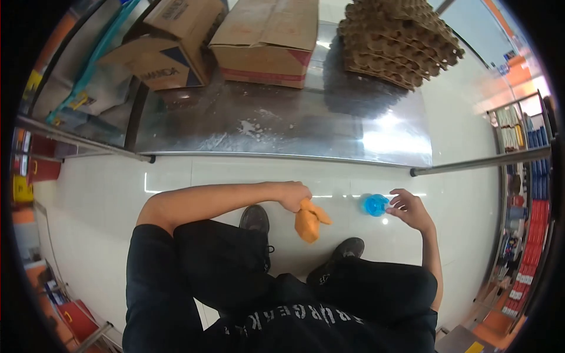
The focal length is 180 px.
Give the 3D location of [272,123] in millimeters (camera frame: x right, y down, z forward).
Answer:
(-41, -164, 510)

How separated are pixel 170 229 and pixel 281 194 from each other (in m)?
0.22

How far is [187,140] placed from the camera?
1.604 ft

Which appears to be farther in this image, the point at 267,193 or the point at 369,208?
the point at 369,208

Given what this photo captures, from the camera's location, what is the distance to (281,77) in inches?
17.79

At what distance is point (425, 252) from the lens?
0.31 metres

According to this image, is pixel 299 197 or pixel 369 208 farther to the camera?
pixel 369 208

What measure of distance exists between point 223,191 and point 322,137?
4.447 ft

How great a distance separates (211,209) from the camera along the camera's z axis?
25.8 centimetres

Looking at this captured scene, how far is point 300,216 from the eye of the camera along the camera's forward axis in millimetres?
446

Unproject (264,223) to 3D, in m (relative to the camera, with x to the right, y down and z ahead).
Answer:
(-0.073, 0.143, 0.577)

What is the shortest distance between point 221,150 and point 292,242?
1.367ft

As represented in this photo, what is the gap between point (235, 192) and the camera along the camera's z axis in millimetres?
296

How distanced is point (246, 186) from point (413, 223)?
37.6 centimetres

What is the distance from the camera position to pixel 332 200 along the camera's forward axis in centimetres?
96.9

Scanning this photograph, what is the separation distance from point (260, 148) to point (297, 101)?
18.7cm

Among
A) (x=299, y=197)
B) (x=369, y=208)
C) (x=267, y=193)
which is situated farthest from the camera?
(x=369, y=208)

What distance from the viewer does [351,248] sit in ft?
1.94

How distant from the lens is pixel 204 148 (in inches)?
19.39

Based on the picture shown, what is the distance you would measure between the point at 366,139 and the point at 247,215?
1051 millimetres

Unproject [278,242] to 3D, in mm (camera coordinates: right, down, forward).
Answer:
(-32, 230, 631)

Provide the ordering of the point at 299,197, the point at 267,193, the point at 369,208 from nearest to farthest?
the point at 267,193, the point at 299,197, the point at 369,208
